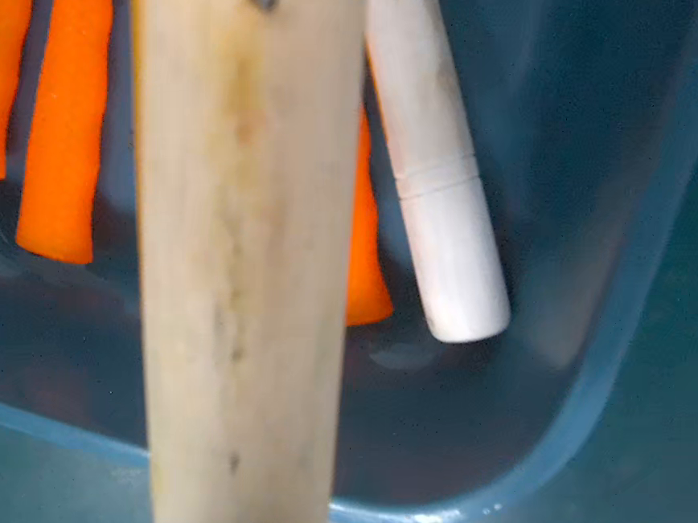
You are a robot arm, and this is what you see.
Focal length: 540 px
Q1. What's the camera depth reading for the point at (x=688, y=342), in centimeters? A rough figure will do.
A1. 21 cm

Q2. Could you work out the distance between the point at (x=416, y=189) and the point at (x=688, y=342), in centimeters? A rough figure will do.
A2. 11 cm

Q3. How far back from the lens is the point at (x=363, y=497), in centimeters? A rough figure will do.
A3. 15 cm

Q4. Depth estimate for the point at (x=581, y=369), please. (in centimeters) A rough figure will do.
A4. 13 cm

Q5. Is the point at (x=416, y=189) at less than 30 cm from the camera?
A5. yes

Q6. Please report the distance between the lens and the point at (x=249, y=229). (in centimeters) A rough figure will do.
A6. 5 cm

Q7. From this vantage point, how far off is the point at (x=524, y=71), in centimeters? A rough figure will do.
A7. 19 cm

